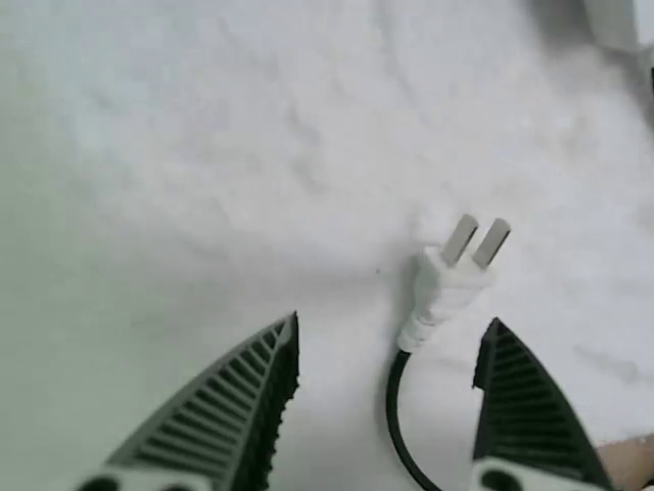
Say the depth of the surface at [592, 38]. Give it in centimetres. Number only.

12.4

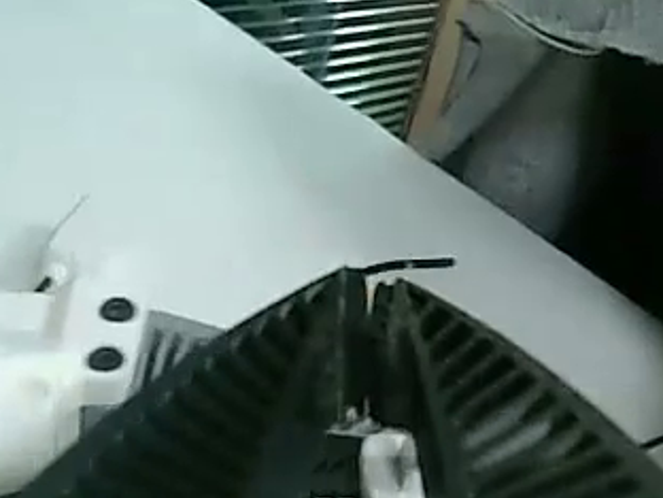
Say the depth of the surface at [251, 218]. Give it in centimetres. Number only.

51.5

